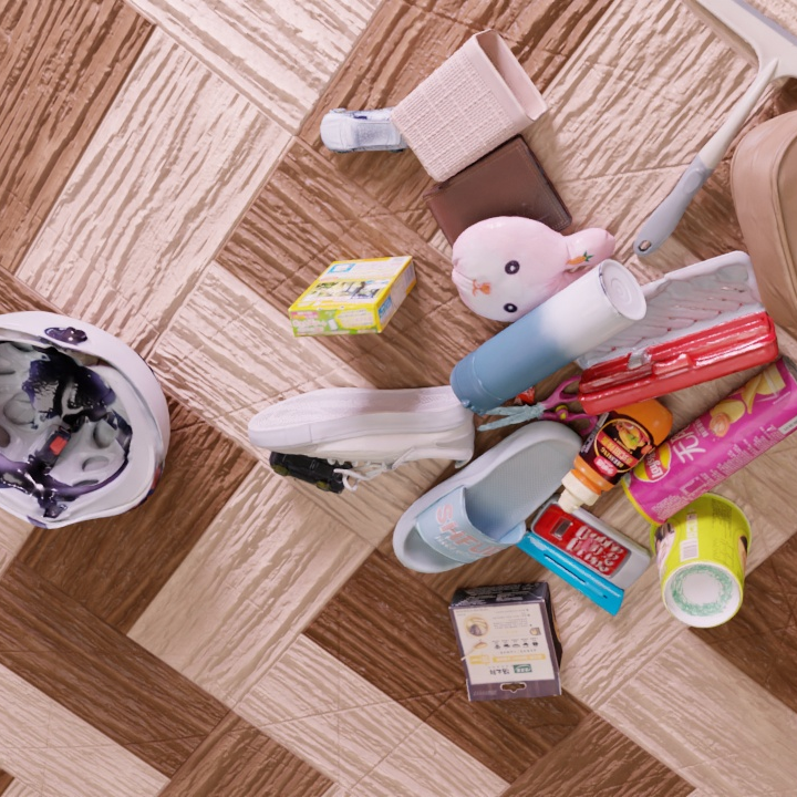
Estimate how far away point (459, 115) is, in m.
0.891
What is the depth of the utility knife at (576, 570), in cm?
115.1
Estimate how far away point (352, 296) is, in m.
0.976
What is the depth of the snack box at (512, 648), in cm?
118.0
